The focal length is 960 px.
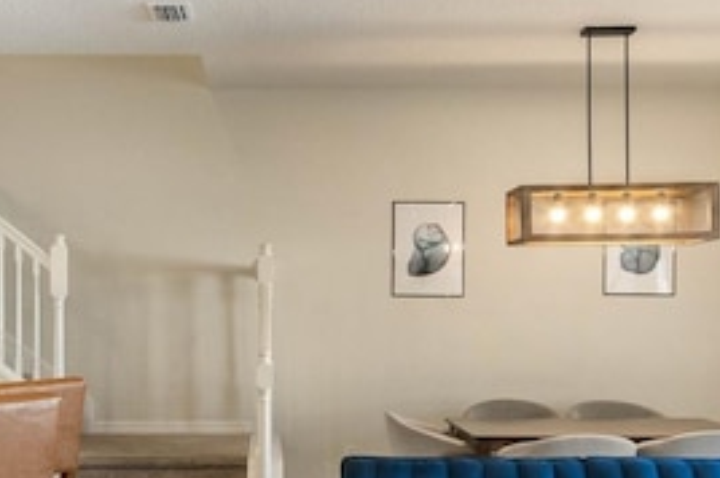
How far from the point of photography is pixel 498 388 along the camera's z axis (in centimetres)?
697

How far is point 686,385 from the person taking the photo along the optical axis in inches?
280

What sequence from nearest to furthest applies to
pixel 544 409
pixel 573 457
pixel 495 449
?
1. pixel 573 457
2. pixel 495 449
3. pixel 544 409

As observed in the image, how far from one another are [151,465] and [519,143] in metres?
3.50

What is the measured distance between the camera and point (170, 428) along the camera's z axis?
6730 mm

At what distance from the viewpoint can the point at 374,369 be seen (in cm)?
689

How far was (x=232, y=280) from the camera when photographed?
272 inches

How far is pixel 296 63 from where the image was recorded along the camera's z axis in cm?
622

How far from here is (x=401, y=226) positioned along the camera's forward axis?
23.0ft

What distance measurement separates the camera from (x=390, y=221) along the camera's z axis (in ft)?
23.0

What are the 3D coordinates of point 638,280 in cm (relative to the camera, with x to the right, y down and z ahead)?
(198, 32, 716)

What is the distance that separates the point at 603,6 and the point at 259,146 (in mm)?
2688

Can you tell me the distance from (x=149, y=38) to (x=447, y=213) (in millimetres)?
2578

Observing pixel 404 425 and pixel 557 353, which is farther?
pixel 557 353

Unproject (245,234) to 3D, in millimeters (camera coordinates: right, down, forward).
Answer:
(-836, -24, 6928)

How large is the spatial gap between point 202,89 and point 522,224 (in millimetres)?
2856

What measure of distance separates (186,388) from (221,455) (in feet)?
3.94

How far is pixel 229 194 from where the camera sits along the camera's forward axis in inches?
273

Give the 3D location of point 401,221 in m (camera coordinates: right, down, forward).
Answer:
(0.28, -0.11, 7.02)

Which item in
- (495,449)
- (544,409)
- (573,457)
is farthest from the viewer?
(544,409)

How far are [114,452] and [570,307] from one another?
135 inches
